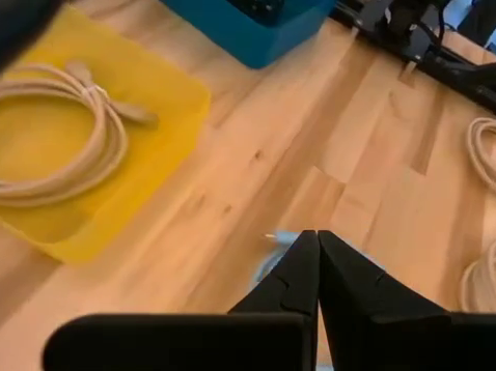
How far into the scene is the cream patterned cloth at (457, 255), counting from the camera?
This photo doesn't show any cream patterned cloth.

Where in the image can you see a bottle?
This image doesn't seem to have a bottle in it.

